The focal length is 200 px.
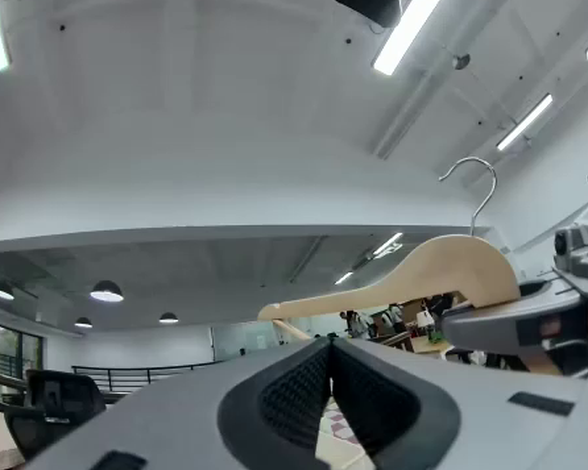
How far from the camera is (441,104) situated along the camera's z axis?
2133 mm

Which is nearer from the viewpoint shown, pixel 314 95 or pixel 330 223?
pixel 330 223

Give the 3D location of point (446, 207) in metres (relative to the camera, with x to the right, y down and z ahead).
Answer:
(2.501, -0.488, 2.722)

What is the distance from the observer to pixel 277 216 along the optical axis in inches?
69.77

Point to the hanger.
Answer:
(426,274)

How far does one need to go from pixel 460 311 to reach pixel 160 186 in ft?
6.856

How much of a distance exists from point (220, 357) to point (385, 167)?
6.380m

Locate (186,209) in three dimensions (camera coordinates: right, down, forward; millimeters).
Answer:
(-890, -208, 1585)

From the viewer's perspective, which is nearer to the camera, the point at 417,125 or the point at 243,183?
the point at 243,183

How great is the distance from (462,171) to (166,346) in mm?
8930

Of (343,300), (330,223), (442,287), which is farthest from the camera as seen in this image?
(330,223)

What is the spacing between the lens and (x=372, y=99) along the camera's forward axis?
2.272 metres

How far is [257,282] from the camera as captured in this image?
6.389 metres

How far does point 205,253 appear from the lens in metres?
4.532

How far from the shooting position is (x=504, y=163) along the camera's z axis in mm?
2703

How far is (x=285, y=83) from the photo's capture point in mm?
2094

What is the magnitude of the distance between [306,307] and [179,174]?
2005 millimetres

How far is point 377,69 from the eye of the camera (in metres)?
1.237
